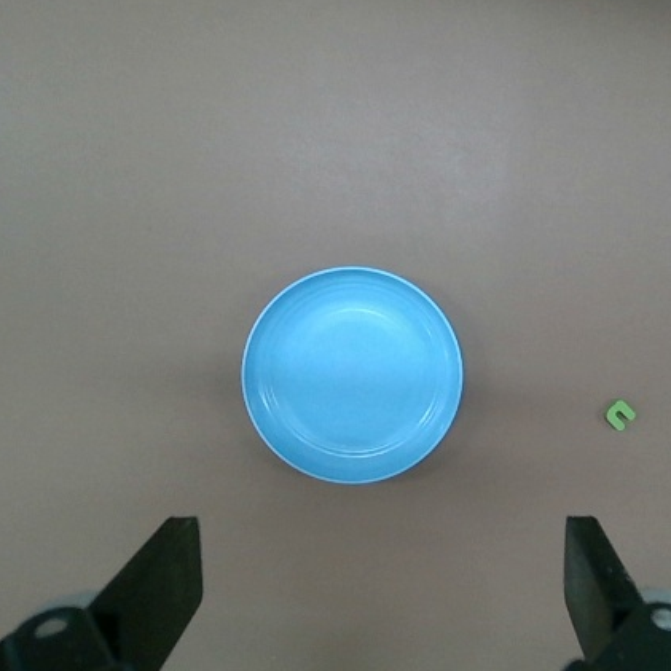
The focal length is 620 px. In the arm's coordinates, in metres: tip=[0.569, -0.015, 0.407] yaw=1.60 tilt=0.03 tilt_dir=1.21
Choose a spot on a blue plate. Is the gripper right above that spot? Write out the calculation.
Blue plate: pixel (353, 356)
Where the gripper would land: (399, 318)
Gap right in the picture ≈ -0.044 m
Gap up in the picture ≈ -0.034 m
Picture right, in the arm's axes = (cos(yaw), sin(yaw)) = (cos(1.60), sin(1.60)) = (-0.029, 1.000)
Picture up, in the arm's axes = (-sin(yaw), cos(yaw)) = (-1.000, -0.029)
Move = gap right * picture right + gap up * picture up = -0.044 * (-0.029, 1.000) + (-0.034) * (-1.000, -0.029) = (0.035, -0.043) m
New position = tip + move = (0.569, -0.015) + (0.035, -0.043) = (0.604, -0.058) m
Distance to move = sqrt(0.035^2 + (-0.043)^2) = 0.055 m
Lined up (within 0.02 m)? 0.055 >= 0.02, so no
